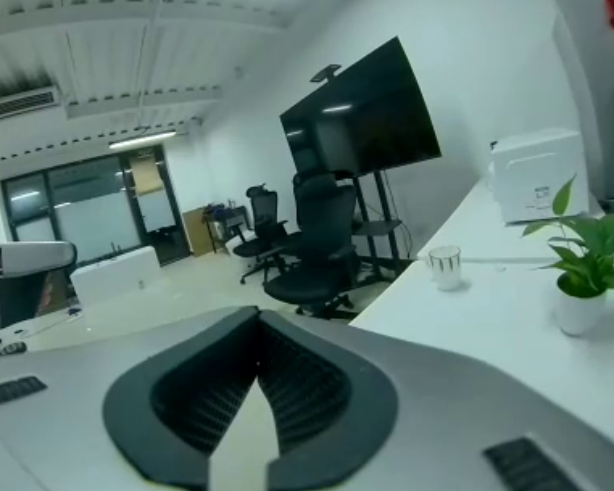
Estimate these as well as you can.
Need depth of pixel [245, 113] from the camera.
Estimated at 10.2 ft.
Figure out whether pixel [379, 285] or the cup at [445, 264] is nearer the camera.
Should be the cup at [445, 264].
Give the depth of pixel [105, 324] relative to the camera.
About 8.2 ft.
